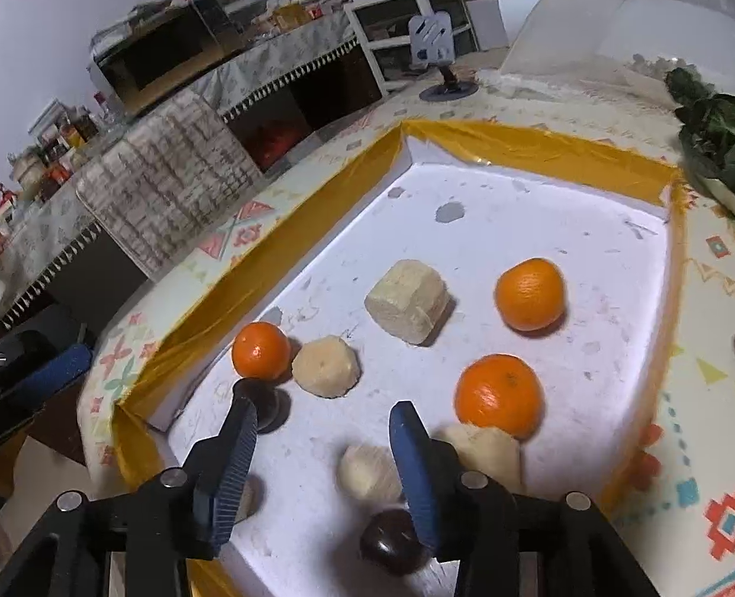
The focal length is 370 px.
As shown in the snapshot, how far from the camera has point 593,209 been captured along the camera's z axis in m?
0.204

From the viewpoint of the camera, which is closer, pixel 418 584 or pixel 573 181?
pixel 418 584

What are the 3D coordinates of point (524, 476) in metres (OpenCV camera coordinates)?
(0.066, 0.070, 0.125)

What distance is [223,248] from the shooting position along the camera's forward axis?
33.0 centimetres

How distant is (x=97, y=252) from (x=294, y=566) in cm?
162.9

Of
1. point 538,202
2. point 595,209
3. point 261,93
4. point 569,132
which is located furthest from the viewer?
point 261,93

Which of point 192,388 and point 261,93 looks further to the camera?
point 261,93

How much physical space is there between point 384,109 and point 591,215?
0.327 metres

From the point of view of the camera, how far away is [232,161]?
0.846 meters

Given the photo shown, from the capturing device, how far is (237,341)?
0.617ft

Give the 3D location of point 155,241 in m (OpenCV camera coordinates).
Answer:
(-0.501, -0.144, 0.755)

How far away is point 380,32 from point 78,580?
64.08 inches

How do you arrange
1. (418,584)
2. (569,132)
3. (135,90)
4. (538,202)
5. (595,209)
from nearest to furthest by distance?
(418,584) → (595,209) → (538,202) → (569,132) → (135,90)

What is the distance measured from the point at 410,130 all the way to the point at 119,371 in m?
0.329

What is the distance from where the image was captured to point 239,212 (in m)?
0.371

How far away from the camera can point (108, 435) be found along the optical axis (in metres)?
0.216

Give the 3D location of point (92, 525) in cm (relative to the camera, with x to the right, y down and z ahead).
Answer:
(-5.6, 4.8, 4.9)

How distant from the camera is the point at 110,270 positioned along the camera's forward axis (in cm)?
132.7

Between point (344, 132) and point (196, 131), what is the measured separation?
553mm

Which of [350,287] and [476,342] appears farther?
[350,287]

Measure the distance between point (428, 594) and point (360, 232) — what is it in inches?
9.05

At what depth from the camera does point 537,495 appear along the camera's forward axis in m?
0.118

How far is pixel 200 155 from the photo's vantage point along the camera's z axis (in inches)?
30.90
